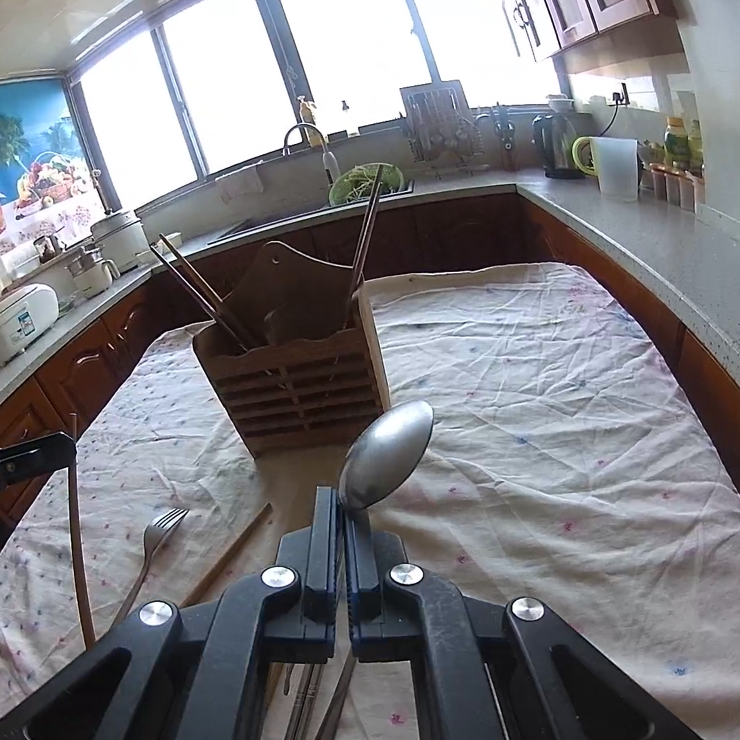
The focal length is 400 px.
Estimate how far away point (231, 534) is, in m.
0.31
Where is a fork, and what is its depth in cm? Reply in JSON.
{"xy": [156, 530], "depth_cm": 32.0}
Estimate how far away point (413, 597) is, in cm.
7.3
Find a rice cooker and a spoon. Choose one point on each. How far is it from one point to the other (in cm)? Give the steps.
Rice cooker: at (6, 327), depth ~ 100.4 cm
Spoon: at (388, 449), depth ~ 10.5 cm
Offset across the image ~ 117.7 cm
Depth offset = 100.4 - 10.5 = 89.9 cm
Total distance = sqrt(offset across the image**2 + depth offset**2) = sqrt(117.7**2 + 89.9**2) = 148.1 cm
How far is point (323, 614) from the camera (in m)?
0.07
